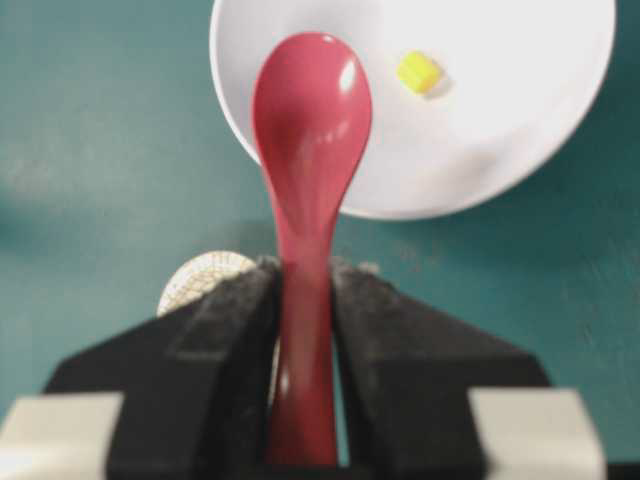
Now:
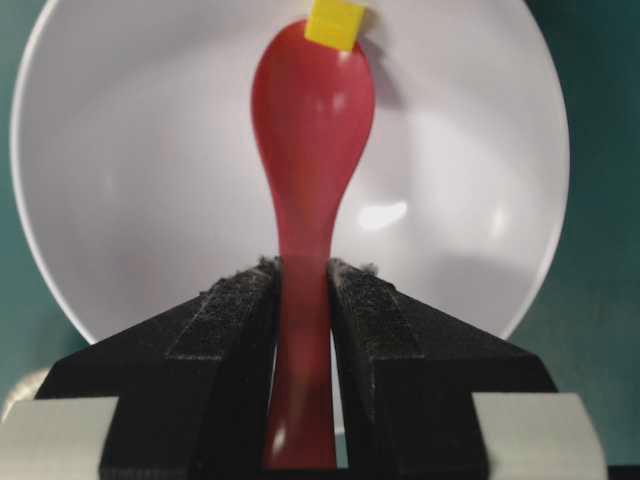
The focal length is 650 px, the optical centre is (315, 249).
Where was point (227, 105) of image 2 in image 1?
[355, 18]
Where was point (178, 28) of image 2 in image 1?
out of view
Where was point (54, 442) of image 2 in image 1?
on the gripper
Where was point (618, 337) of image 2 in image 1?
out of view
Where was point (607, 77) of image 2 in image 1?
out of view
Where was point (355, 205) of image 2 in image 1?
[457, 84]
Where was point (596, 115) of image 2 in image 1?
out of view
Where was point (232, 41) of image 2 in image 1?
out of view
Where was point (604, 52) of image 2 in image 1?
out of view
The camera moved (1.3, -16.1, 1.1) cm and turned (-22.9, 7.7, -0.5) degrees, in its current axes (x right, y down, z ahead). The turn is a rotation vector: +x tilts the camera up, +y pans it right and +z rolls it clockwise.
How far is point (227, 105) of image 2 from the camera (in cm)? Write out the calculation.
Match in image 1: (355, 18)
Lens distortion: small
Without the rotation = (355, 18) rotated by (22.9, -7.7, 0.5) degrees = (269, -346)
Shift in y = -346 - 105 = -451 px
Pixels from centre = -346 - 249 = -595 px
Depth = (focal length * move down - pixels from centre * move ahead) / shift = (650 * (-16.1) - (-595) * 1.1) / (-451) = (-10465 - (-654.5)) / (-451) = -9810.5 / (-451) = 21.8 cm
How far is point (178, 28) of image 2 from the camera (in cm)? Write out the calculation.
Match in image 1: out of view, so can't triangulate
Depth: about 18.9 cm
